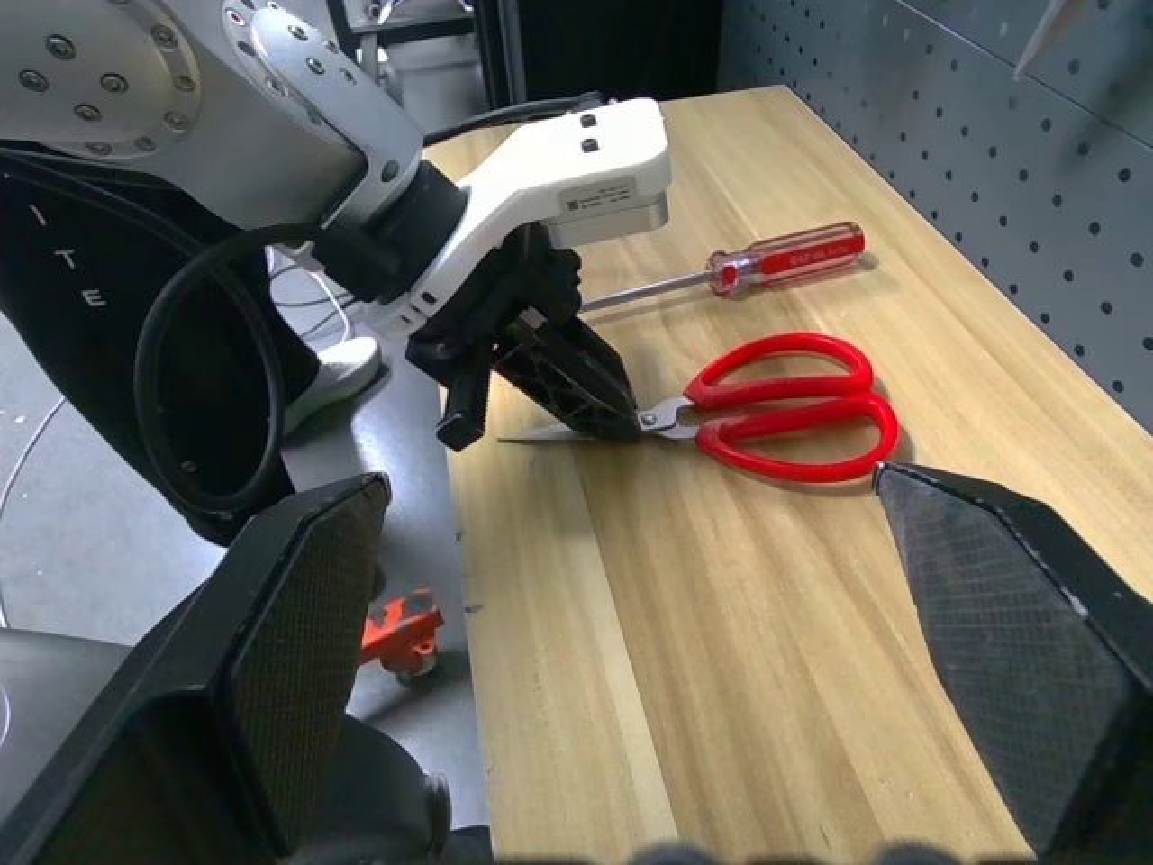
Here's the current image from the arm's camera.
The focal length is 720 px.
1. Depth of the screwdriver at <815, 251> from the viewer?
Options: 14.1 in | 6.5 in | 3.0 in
14.1 in
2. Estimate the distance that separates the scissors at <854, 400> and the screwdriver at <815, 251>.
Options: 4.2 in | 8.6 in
4.2 in
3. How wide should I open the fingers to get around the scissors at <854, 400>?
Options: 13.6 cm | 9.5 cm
9.5 cm
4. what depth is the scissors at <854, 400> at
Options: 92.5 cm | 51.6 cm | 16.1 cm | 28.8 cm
28.8 cm
